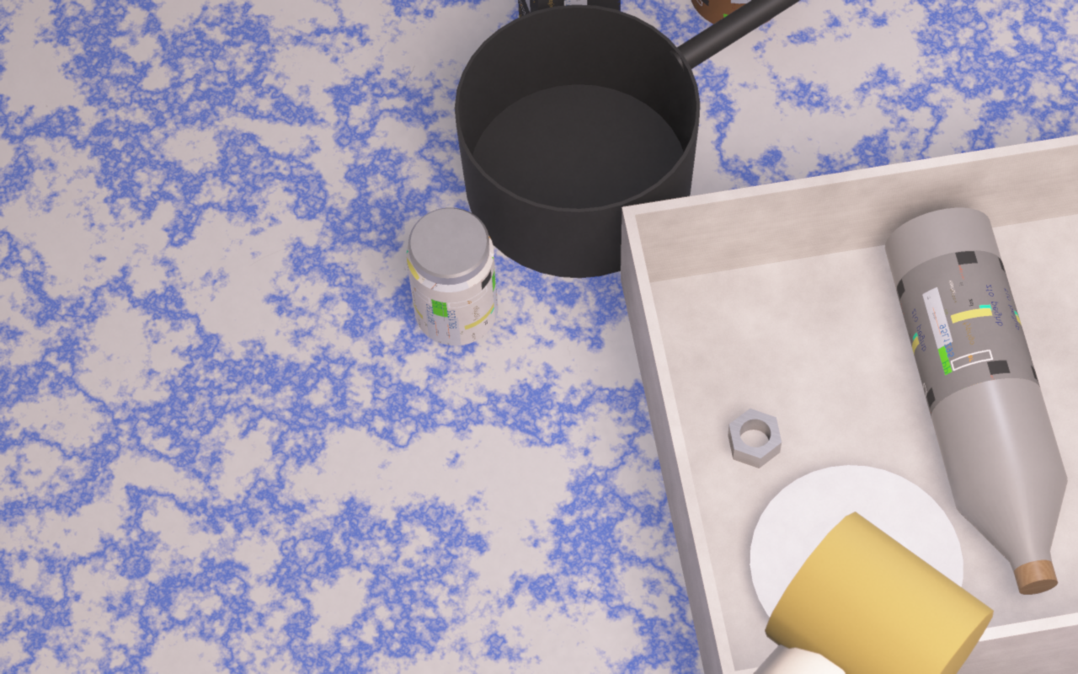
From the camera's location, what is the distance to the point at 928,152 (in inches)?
77.68

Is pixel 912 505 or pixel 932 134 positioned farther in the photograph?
pixel 932 134

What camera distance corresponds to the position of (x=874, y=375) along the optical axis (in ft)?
6.148

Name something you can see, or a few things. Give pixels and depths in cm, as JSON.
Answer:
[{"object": "bottle", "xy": [981, 387], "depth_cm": 177.1}, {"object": "jar", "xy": [452, 276], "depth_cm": 179.4}]

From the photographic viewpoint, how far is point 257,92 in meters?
2.017

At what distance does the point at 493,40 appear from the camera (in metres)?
1.902

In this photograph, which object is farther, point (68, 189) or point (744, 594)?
point (68, 189)

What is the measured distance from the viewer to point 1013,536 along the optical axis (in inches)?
68.53

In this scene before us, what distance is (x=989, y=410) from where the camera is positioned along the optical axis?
1762mm

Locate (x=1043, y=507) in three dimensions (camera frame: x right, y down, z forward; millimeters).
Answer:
(383, 129, 1741)

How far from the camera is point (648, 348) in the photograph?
179.2 centimetres

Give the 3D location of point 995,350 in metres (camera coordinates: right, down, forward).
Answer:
(0.354, 0.011, 1.784)

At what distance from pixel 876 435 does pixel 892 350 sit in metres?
0.079

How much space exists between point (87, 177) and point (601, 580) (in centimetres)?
57.7

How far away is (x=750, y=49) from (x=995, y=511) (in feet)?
1.654

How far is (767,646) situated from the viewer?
177.0 cm

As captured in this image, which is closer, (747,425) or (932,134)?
(747,425)

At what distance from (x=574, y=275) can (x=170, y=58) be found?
16.63 inches
